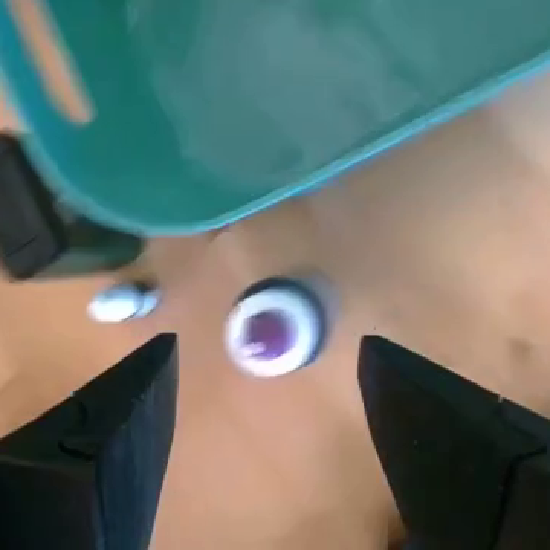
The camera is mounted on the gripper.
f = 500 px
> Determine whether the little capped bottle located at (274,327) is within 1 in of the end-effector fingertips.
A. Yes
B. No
B
